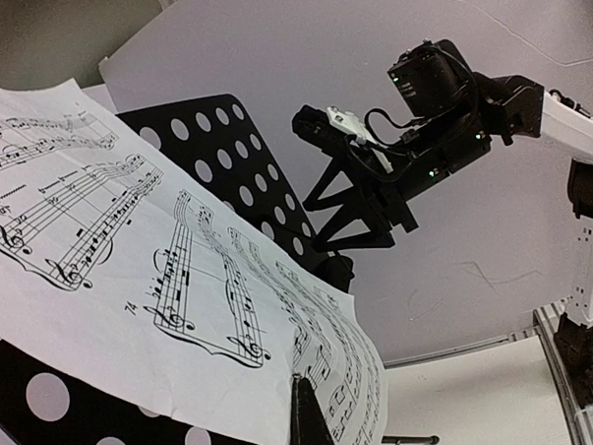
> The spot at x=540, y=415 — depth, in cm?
The spot at x=540, y=415 sits about 44.3 cm away.
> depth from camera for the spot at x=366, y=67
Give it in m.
Roughly 0.534 m.
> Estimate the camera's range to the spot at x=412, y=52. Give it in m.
About 0.257 m.
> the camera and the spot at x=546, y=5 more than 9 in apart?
Yes
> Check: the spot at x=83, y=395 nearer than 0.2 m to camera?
Yes
